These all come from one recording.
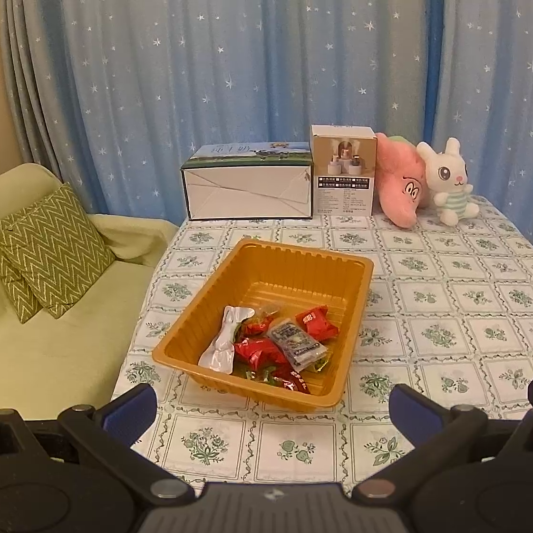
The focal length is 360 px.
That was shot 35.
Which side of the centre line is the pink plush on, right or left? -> right
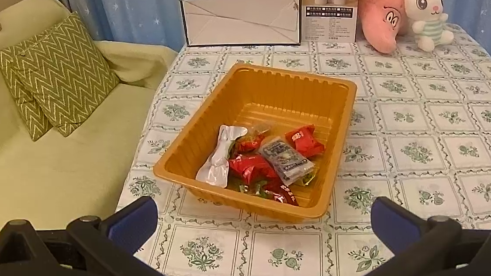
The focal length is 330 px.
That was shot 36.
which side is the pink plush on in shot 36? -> right
